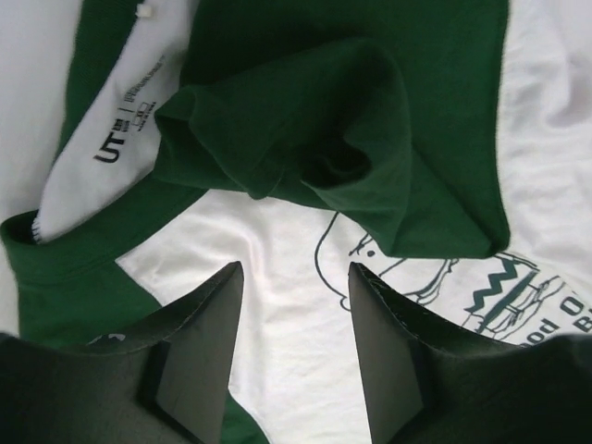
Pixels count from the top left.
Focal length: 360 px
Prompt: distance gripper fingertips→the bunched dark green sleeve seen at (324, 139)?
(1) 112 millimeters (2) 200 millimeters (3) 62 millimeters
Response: 3

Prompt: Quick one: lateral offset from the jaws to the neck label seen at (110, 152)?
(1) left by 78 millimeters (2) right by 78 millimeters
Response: 1

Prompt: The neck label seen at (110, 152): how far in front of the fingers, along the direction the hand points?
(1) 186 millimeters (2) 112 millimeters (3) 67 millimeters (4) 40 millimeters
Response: 4

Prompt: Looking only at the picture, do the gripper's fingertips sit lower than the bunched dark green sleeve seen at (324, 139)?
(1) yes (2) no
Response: 1

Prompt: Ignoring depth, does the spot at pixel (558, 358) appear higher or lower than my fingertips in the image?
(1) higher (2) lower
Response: 2

